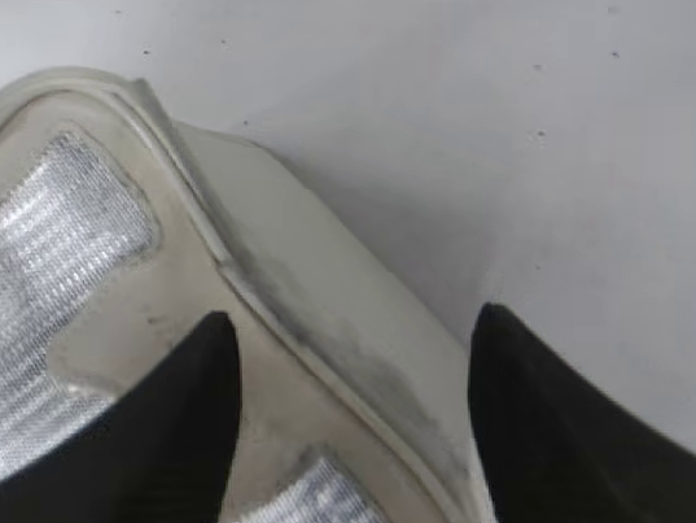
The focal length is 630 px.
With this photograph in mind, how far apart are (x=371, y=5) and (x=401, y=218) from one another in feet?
0.319

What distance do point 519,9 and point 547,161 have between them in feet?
0.216

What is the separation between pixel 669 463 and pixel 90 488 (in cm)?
6.3

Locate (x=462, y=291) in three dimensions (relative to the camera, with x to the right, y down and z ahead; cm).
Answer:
(5.2, 1.4, 28.9)

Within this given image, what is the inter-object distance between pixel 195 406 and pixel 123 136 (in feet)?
0.314

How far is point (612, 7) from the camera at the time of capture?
256 mm

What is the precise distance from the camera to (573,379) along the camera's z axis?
0.300ft

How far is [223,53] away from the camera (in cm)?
30.5

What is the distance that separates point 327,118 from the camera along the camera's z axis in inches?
11.64

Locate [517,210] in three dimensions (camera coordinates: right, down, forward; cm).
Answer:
(7.5, -2.2, 27.8)

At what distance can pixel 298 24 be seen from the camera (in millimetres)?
294

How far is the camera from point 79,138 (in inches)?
6.60

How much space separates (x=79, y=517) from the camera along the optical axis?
64 millimetres

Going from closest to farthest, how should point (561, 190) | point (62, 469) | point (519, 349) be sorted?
point (62, 469) < point (519, 349) < point (561, 190)

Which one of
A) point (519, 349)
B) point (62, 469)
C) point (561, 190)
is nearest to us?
point (62, 469)

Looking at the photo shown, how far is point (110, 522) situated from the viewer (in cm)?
6.4

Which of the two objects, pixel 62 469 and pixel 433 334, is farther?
pixel 433 334

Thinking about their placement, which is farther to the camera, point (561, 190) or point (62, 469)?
point (561, 190)

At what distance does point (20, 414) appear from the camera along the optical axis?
0.605ft

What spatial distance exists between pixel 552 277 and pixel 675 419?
7.7 cm

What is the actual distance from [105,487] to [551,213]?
239 millimetres

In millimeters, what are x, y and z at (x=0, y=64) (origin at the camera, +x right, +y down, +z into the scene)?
(-177, -101, 326)
